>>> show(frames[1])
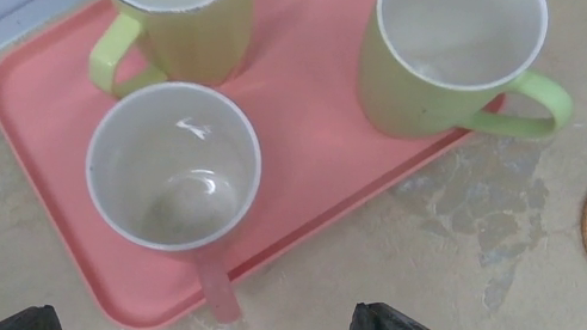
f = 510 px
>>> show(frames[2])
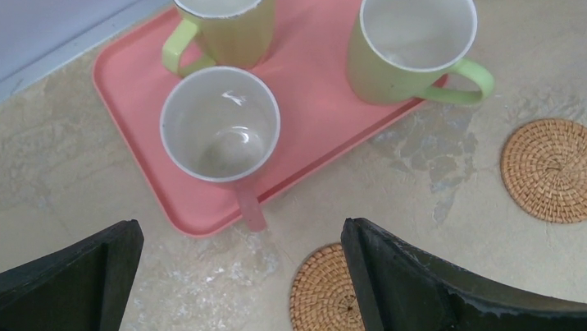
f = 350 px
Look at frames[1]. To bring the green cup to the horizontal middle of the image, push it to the left.
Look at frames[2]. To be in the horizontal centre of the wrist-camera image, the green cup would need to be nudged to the left.
